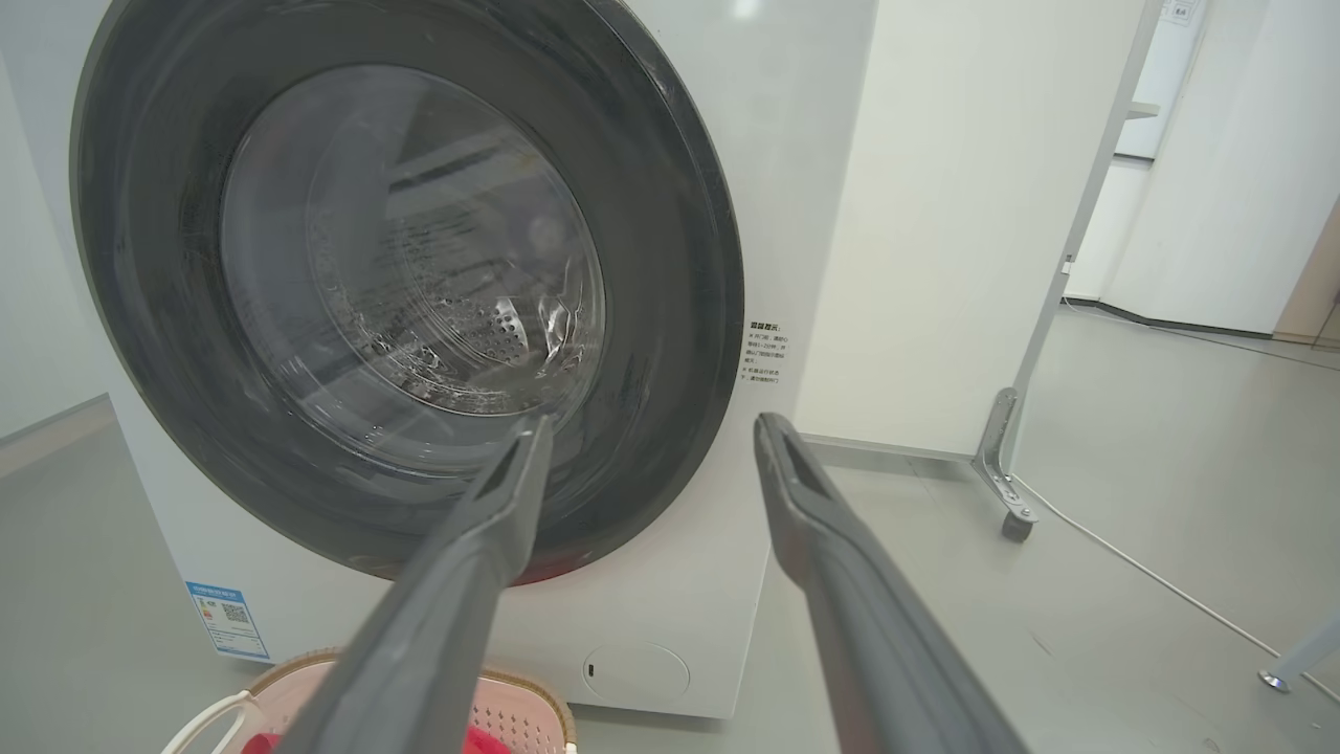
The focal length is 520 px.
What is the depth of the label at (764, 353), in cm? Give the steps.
Real size ≈ 4.6 cm
Edge pixels: (760, 382), (769, 322)
Apparent size = sqrt((769 - 760)^2 + (382 - 322)^2) = 61 px
Distance = focal length * real size / apparent size = 520 * 4.6 / 61 = 39.2 cm
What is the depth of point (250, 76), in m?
0.319
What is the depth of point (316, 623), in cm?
52.4
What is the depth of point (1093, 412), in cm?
162.6
